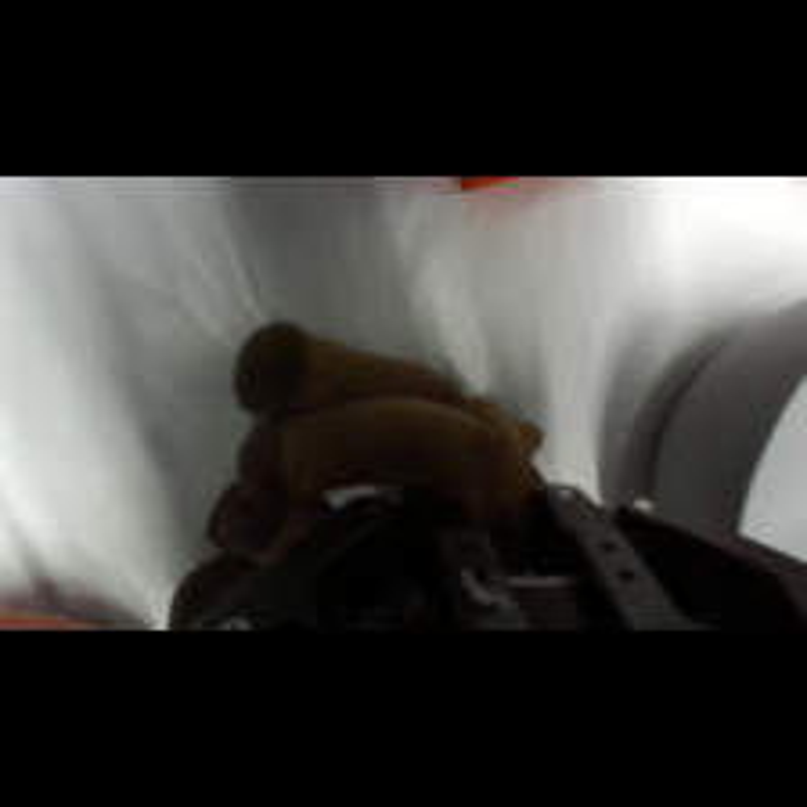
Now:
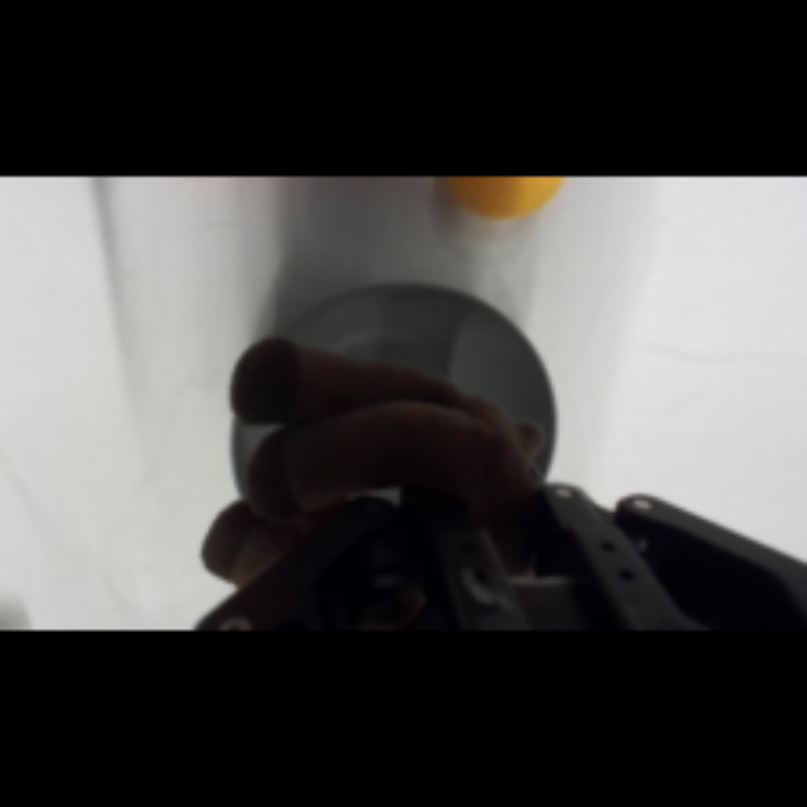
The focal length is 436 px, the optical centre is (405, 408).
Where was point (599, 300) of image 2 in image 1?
out of view
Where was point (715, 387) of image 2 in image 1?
out of view
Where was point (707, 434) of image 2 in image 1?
out of view
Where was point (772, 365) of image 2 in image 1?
out of view
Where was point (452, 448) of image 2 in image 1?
moved
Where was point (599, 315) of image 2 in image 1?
out of view
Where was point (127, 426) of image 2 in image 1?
hidden
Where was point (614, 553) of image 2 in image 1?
on the gripper
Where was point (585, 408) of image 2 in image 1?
out of view
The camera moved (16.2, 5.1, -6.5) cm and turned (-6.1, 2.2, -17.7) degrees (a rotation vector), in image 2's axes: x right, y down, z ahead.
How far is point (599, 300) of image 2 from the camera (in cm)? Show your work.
In image 1: out of view, so can't triangulate
Depth ≈ 28.9 cm
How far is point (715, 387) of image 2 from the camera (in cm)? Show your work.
In image 1: out of view, so can't triangulate
Depth ≈ 32.7 cm
